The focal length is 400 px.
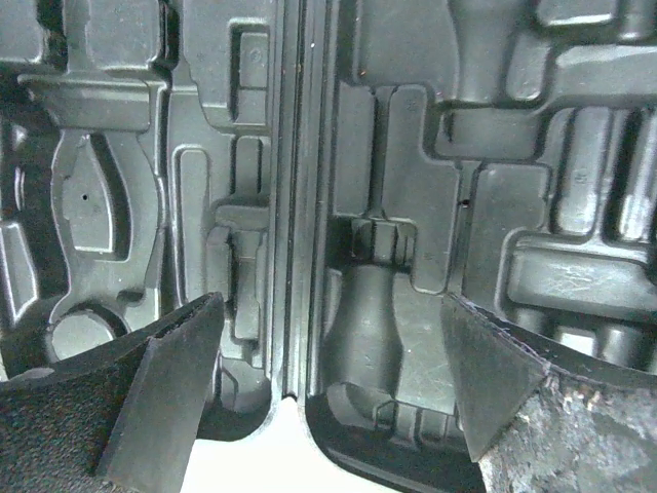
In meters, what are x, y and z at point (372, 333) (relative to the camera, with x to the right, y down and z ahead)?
(0.018, 0.037, 0.179)

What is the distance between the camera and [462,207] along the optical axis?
0.502ft

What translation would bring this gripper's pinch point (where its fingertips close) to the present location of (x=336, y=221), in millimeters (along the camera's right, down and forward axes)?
(2, -31, 20)

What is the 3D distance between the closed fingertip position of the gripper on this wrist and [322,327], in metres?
0.04

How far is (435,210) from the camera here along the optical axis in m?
0.15

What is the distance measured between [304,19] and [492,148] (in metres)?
0.09

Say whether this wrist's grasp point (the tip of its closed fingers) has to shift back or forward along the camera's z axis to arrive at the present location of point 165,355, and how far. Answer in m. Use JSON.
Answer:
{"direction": "back", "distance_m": 0.050}

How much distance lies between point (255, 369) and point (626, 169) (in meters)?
0.17

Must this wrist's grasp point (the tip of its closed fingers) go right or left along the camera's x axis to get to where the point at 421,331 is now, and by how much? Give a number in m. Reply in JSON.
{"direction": "right", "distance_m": 0.039}

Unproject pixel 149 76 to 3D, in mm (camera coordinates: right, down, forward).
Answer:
(-77, -74, 168)

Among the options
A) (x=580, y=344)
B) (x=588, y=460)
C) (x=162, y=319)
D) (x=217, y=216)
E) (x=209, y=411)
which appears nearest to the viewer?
(x=588, y=460)

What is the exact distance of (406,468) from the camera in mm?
180

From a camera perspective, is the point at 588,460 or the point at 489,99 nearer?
the point at 588,460

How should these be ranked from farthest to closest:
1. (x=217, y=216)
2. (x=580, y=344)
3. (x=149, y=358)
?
1. (x=217, y=216)
2. (x=580, y=344)
3. (x=149, y=358)

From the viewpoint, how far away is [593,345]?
145 millimetres

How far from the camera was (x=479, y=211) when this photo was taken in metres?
0.15

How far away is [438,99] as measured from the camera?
153mm

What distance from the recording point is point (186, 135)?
0.582 feet

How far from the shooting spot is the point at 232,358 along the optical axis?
19.6 centimetres

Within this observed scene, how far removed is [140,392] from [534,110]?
154 mm

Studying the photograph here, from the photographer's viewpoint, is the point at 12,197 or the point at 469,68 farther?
the point at 12,197

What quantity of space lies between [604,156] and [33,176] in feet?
0.78

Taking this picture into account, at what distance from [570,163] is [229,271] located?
0.14m

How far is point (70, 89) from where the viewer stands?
0.18 meters

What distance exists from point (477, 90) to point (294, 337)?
0.13 metres

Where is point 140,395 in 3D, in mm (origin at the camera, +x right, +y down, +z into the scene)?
(-42, 31, 86)

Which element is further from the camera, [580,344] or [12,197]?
[12,197]
